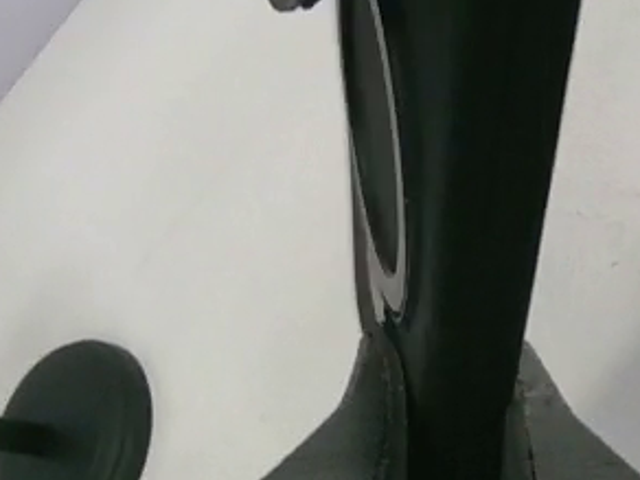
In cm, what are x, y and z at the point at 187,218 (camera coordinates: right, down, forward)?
(-7.0, -1.2, 49.0)

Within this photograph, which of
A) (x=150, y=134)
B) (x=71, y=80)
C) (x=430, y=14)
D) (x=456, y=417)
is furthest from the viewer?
(x=71, y=80)

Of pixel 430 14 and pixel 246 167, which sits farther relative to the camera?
pixel 246 167

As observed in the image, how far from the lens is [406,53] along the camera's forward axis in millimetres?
89

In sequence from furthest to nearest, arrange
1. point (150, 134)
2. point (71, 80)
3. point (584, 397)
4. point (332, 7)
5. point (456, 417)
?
point (71, 80)
point (150, 134)
point (332, 7)
point (584, 397)
point (456, 417)

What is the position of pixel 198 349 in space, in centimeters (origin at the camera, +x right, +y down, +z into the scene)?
(-5.9, 5.5, 44.5)

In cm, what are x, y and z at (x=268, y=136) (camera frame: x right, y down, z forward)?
(-2.6, -5.5, 47.1)

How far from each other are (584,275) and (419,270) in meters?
0.238

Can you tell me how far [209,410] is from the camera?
42.4 cm

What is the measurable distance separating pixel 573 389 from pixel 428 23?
247 millimetres

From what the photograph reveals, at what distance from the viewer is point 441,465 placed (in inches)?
4.32

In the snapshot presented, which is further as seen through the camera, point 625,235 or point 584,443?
point 625,235

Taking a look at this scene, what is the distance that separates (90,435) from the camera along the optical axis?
0.447 meters

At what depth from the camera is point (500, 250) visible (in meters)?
0.092

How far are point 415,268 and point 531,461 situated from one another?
25 millimetres

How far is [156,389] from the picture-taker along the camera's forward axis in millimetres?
455

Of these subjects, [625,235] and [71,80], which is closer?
[625,235]

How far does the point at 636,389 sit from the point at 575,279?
51 mm

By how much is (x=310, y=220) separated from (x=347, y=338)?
7.0cm

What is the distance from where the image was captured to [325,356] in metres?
0.389

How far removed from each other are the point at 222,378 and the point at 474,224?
34.8 centimetres

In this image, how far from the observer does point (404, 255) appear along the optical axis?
0.103 metres

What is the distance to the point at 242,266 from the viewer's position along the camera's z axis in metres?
0.446
